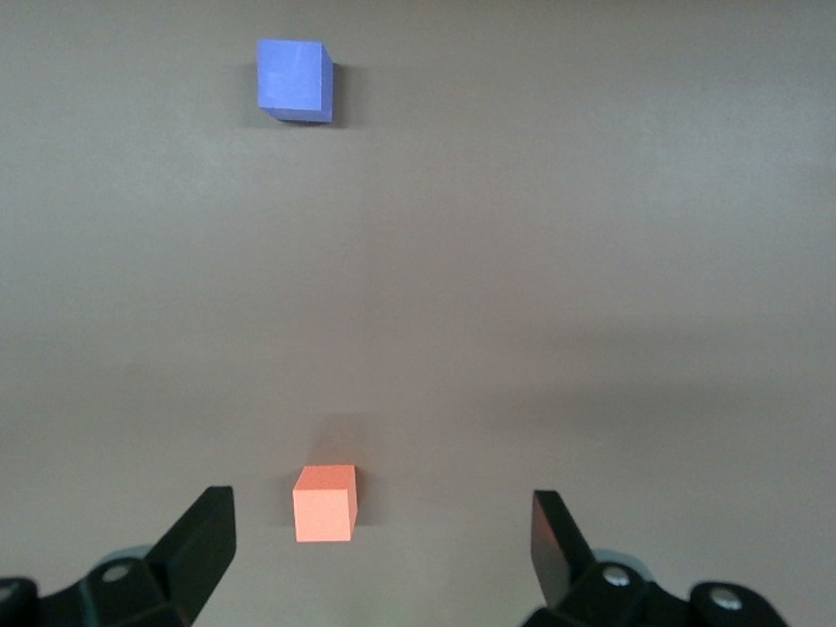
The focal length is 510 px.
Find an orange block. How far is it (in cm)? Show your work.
Location: (324, 502)
Edges: (325, 465), (325, 541)
Size in the image = 541 - 465 = 76 px
Real size ≈ 8.3 cm
Distance from the camera = focal length × real size / size in the image = 510 × 8.3 / 76 = 55.7 cm
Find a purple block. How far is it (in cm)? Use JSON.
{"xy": [294, 79], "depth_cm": 46.3}
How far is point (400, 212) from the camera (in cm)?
54.9
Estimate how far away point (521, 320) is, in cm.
57.3
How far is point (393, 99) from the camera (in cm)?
52.6
